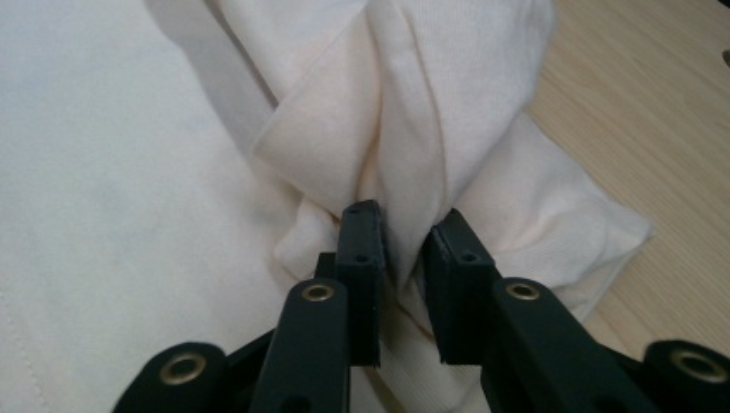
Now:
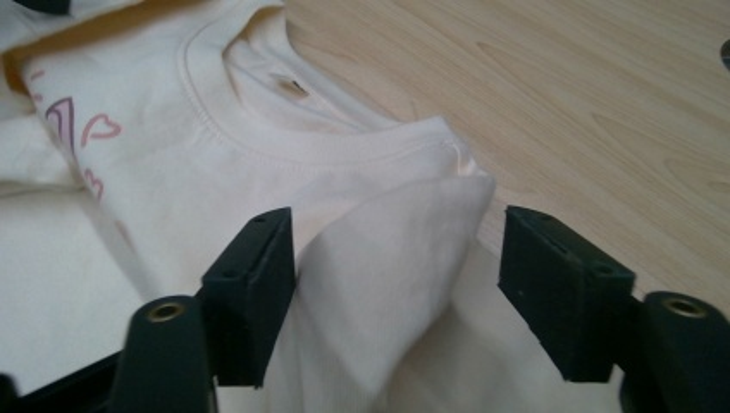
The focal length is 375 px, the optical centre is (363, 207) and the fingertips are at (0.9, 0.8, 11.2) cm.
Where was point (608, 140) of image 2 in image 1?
[645, 76]
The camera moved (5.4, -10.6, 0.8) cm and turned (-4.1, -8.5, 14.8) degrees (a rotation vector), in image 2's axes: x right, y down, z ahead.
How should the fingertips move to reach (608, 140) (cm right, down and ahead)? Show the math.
In image 1: (645, 76)
Lens distortion: small
With the camera's turn undone = (645, 76) rotated by (4.1, 8.5, -14.8) degrees = (700, -63)
Parallax in y = -63 - 140 = -203 px
Pixels from centre = -63 - 207 = -270 px
Depth = (focal length · move down - pixels from centre · move ahead) / parallax = (375 · (-10.6) - (-270) · 0.8) / (-203) = (-3975 - (-216)) / (-203) = -3759 / (-203) = 18.5 cm
Right of the camera = (x - centre x) · depth / focal length = (608 - 363) · 18.5 / 375 = 12.1 cm
Down from the camera = (y - centre y) · depth / focal length = (140 - 207) · 18.5 / 375 = -3.3 cm
Offset = (right, down, depth) - fingertips = (12.1, -3.3, 18.5) - (0.9, 0.8, 11.2) = (11.2, -4.1, 7.3) cm
Would the fingertips close on that exact spot? no
